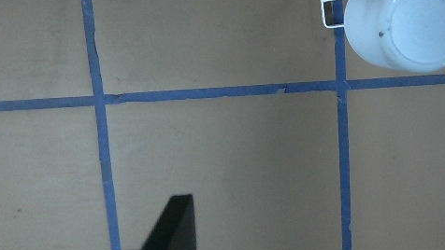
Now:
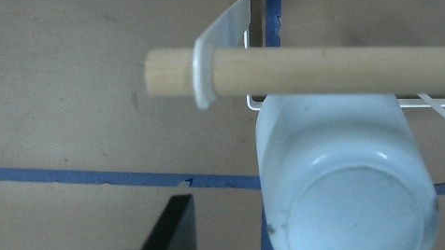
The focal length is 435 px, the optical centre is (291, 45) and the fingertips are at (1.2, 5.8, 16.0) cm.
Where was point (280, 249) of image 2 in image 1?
[387, 43]
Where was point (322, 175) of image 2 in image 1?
out of view
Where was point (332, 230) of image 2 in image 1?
[414, 30]
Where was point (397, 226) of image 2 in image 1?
out of view
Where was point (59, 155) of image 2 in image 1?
[190, 77]
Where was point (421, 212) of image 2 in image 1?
out of view
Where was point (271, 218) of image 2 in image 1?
[381, 27]
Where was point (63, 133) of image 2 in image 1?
[192, 61]
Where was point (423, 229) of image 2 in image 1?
out of view
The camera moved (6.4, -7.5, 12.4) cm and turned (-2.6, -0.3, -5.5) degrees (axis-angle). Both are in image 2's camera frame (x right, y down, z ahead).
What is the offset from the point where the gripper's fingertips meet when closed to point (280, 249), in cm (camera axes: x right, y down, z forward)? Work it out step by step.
Match in image 1: (387, 43)
Lens distortion: small
Corrected for the turn = (387, 43) rotated by (2.6, 0.3, 5.5) degrees = (390, 33)
Shift in y = 33 − 249 = -216 px
Pixels from centre = 33 − 45 = -12 px
Depth = (focal length × move down − pixels from centre × move ahead) / shift = (435 × (-7.5) − (-12) × 12.4) / (-216) = (-3262.5 − (-148.8)) / (-216) = -3113.7 / (-216) = 14.4 cm
Right of the camera = (x − centre x) × depth / focal length = (280 − 291) × 14.4 / 435 = -0.4 cm
Down from the camera = (y − centre y) × depth / focal length = (249 − 45) × 14.4 / 435 = 6.8 cm
Offset = (right, down, depth) − fingertips = (-0.4, 6.8, 14.4) − (1.2, 5.8, 16.0) = (-1.6, 1.0, -1.6) cm
Between the fingers? yes
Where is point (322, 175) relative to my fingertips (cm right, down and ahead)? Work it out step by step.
Match in image 1: out of view, so can't triangulate
Estimated depth ≈ 13.7 cm
Right of the camera = (x − centre x) × depth / focal length = (322 − 291) × 13.7 / 435 = 1.0 cm
Down from the camera = (y − centre y) × depth / focal length = (175 − 45) × 13.7 / 435 = 4.1 cm
Offset = (right, down, depth) − fingertips = (1.0, 4.1, 13.7) − (1.2, 5.8, 16.0) = (-0.2, -1.7, -2.3) cm
Between the fingers? no
